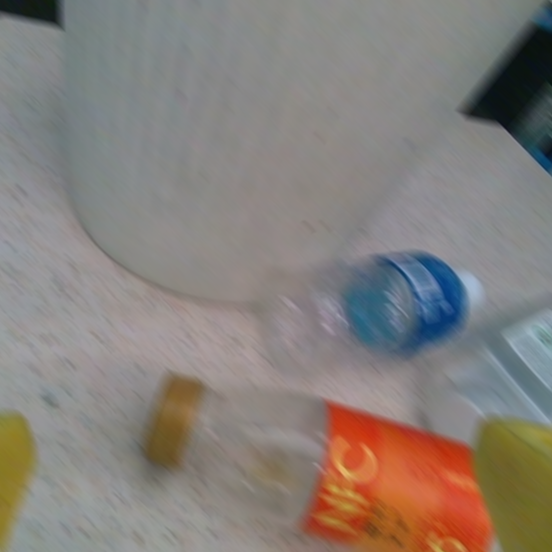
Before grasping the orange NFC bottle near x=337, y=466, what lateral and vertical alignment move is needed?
Right by 3.6 cm and down by 8.0 cm.
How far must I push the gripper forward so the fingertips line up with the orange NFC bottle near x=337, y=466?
6.0 cm.
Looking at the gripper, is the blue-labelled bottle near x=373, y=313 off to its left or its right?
Right.
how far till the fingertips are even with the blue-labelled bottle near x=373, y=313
14.8 cm.
